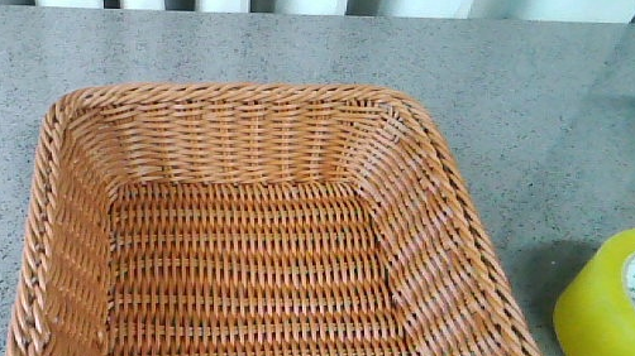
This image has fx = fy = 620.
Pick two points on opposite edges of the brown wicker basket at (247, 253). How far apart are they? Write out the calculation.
Actual size ≈ 24.4 cm
Edge pixels: (9, 338), (530, 338)
Size in the image = 530 - 9 = 521 px
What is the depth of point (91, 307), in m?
0.338
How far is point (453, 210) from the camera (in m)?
0.352
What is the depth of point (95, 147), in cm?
39.7
